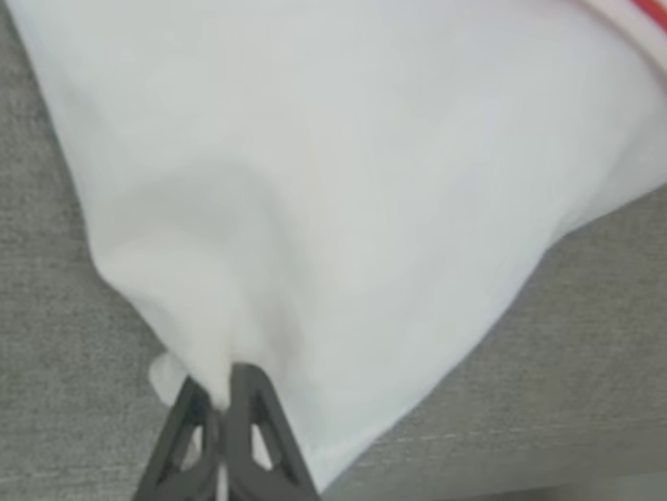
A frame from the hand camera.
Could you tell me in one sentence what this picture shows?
A gripper with two dark fingers is pinching a piece of thin white material that lies on a grey woven surface.
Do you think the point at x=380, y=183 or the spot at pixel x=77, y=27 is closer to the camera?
The spot at pixel x=77, y=27.
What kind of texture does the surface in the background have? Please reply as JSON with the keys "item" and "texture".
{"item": "background surface", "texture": "woven, fabric-like"}
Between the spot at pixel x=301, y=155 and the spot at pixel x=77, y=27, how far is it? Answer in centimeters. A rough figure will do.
4 centimetres.
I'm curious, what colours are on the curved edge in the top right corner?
The curved edge in the top right corner is red and white.
